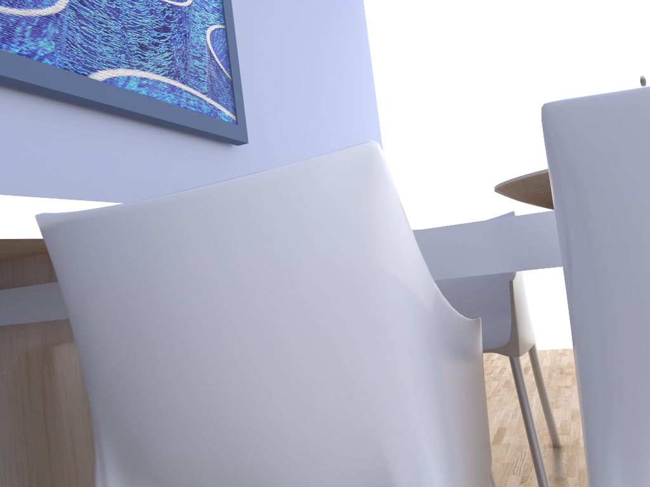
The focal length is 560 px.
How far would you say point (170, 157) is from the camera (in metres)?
1.84

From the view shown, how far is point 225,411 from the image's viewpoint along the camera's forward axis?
55 centimetres

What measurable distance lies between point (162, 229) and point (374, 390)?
0.81ft

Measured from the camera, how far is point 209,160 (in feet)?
6.68

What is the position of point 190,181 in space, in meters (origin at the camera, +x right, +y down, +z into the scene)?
(-0.46, -0.21, 1.92)

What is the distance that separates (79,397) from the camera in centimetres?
106

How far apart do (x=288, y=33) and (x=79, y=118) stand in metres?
1.53

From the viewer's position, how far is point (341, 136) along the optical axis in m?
3.26

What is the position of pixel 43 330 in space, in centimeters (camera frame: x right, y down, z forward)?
(-55, 17, 110)

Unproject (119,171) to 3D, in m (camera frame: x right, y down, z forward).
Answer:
(-0.59, -0.21, 1.62)

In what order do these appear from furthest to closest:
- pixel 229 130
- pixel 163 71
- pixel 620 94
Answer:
1. pixel 229 130
2. pixel 163 71
3. pixel 620 94

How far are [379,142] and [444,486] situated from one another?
3.50 meters

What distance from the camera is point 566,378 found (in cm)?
274

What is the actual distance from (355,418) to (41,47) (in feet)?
4.13

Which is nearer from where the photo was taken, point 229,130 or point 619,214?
point 619,214

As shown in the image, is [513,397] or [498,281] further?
[513,397]

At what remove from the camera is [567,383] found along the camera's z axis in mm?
2642

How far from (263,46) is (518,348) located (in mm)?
1737

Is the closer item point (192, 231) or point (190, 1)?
point (192, 231)

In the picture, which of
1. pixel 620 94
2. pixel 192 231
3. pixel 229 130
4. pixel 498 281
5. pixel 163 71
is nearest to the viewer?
pixel 620 94

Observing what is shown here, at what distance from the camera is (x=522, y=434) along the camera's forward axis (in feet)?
6.63

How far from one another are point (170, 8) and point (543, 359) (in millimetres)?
2685

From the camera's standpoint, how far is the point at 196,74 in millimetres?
1913
